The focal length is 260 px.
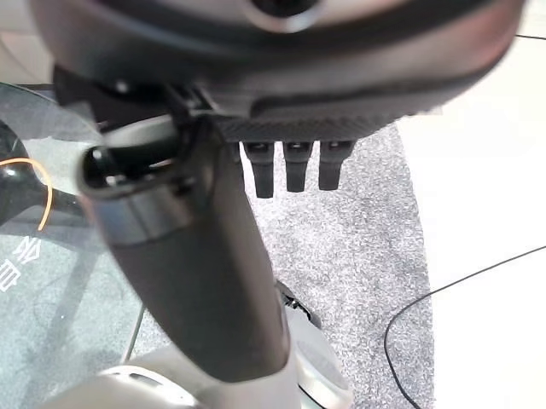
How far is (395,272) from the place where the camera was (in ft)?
1.768

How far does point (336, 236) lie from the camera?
57.0 centimetres

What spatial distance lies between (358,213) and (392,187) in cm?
10.3

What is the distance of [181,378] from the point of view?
9.7 cm

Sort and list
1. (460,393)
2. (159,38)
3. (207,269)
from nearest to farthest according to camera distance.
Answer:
(159,38) < (207,269) < (460,393)

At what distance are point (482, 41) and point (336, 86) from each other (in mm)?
25

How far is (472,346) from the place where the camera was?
0.490m

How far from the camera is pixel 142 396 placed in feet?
0.311

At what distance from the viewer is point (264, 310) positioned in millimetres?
78

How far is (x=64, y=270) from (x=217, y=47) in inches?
29.15

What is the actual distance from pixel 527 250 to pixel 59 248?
1.044 m

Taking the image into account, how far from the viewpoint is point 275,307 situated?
3.48 inches

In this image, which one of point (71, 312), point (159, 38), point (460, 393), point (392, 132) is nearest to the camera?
point (159, 38)

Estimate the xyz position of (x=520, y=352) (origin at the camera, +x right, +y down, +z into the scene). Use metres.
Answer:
(0.472, 0.267, 0.483)

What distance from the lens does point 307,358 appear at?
0.706 feet

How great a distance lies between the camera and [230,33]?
0.130 feet

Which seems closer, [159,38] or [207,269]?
[159,38]

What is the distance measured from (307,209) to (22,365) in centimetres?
68.0

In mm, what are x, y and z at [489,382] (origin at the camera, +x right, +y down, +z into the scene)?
(397, 312, 466)

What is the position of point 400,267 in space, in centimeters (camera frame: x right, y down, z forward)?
(26.9, 11.6, 54.1)

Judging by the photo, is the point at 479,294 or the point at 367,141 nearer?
the point at 479,294

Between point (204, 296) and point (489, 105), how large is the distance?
0.882 m

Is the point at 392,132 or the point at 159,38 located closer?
the point at 159,38
